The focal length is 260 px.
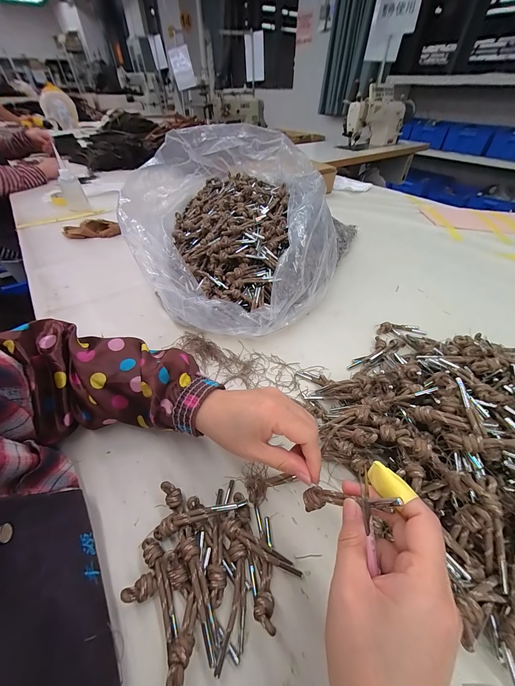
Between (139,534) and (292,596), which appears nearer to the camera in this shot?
(292,596)

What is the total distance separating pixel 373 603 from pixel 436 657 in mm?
29

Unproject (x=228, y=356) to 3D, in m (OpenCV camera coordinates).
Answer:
(-0.045, 0.021, 0.404)

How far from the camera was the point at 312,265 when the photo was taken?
480mm

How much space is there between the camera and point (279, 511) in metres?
0.264

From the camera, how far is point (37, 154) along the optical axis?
1396 millimetres

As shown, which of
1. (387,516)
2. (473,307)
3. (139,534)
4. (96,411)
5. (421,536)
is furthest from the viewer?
(473,307)

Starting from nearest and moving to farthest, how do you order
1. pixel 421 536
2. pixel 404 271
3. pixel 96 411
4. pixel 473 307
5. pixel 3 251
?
pixel 421 536 → pixel 96 411 → pixel 473 307 → pixel 404 271 → pixel 3 251

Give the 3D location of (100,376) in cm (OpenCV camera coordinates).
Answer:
(-16.8, 3.6, 27.5)

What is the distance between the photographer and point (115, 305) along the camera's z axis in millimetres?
504

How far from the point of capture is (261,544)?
0.757ft

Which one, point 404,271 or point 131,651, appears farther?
point 404,271

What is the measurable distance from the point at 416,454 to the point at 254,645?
0.206m

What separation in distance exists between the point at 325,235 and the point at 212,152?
0.365 m

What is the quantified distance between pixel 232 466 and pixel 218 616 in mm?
116

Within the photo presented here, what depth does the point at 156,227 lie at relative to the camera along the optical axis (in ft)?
1.750

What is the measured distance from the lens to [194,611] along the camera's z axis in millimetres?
206

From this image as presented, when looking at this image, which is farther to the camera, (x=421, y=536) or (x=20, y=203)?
(x=20, y=203)

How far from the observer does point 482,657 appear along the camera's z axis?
20.0 centimetres

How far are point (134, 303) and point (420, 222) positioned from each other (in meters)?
0.856

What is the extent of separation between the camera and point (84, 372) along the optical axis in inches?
10.81

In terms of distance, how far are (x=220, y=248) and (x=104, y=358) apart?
0.895 ft

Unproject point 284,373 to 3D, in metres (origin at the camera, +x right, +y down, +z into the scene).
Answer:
(0.041, 0.045, 0.386)
